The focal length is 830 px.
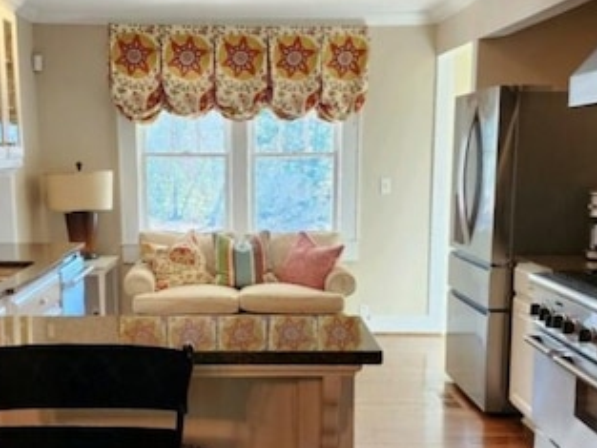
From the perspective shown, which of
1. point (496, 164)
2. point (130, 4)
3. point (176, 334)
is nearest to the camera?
point (176, 334)

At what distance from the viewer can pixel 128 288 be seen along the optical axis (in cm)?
555

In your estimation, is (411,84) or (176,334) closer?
(176,334)

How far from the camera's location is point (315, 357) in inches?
62.8

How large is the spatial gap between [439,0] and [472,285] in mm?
2199

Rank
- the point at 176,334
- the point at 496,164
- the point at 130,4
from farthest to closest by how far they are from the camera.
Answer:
the point at 130,4
the point at 496,164
the point at 176,334

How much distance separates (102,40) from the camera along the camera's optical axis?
6116 millimetres

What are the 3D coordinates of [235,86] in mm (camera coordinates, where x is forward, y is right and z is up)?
(6147, -464, 987)

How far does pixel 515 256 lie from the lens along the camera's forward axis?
4278mm

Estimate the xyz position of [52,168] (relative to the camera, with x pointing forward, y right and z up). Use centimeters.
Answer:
(616, -184, 41)

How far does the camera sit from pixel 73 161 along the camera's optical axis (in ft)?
20.3

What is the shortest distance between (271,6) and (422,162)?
161cm

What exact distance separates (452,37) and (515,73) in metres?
0.76

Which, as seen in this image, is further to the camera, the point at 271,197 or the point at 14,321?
the point at 271,197

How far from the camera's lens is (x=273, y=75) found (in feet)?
20.2

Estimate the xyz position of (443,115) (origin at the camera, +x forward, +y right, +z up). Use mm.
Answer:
(6411, 1066, 795)

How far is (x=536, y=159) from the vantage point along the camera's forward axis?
4237mm

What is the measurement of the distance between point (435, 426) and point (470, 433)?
0.59 feet

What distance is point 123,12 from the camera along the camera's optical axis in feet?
19.6

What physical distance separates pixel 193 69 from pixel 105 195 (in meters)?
1.12

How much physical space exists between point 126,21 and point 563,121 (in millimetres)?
3262

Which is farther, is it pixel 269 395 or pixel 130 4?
pixel 130 4

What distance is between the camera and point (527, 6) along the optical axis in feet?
14.1
